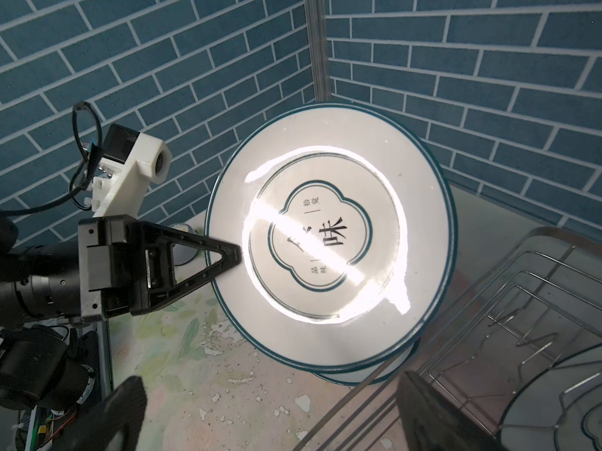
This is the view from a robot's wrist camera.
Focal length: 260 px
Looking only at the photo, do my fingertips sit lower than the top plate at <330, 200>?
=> Yes
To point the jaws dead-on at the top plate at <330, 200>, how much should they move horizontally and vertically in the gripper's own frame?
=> 0.05 m to the right and 0.03 m up
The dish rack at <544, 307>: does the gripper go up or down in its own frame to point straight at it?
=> Down
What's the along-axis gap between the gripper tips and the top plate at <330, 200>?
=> Approx. 0.11 m
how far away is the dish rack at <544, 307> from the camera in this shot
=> Approx. 0.34 m
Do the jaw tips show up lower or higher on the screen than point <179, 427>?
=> Higher
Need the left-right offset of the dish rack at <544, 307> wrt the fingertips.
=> 0.37 m to the right
